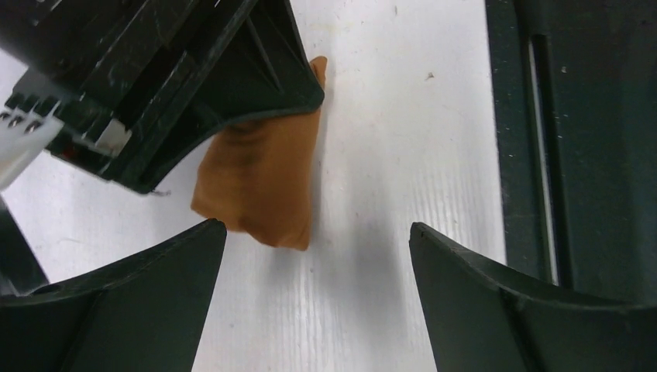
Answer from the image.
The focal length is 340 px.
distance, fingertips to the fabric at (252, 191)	0.044 m
